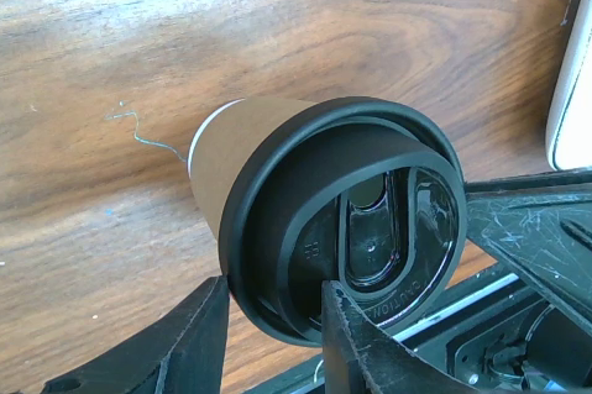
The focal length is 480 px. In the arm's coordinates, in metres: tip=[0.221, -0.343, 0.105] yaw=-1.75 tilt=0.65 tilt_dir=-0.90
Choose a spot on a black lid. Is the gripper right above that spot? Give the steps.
Black lid: at (350, 194)
Spot straight below the gripper: (273, 289)
Gap right in the picture ~ 0.024 m
Gap up in the picture ~ 0.029 m
Picture right, in the arm's axes = (cos(yaw), sin(yaw)) = (cos(-1.75), sin(-1.75)) = (-0.178, -0.984)
Picture up, in the arm's axes = (-sin(yaw), cos(yaw)) = (0.984, -0.178)
Move = gap right * picture right + gap up * picture up = 0.024 * (-0.178, -0.984) + 0.029 * (0.984, -0.178) = (0.024, -0.029) m
New position = tip + move = (0.221, -0.343) + (0.024, -0.029) = (0.245, -0.372) m
Length of the move = sqrt(0.024**2 + (-0.029)**2) = 0.038 m
Lined up (within 0.02 m)? 0.038 >= 0.02, so no
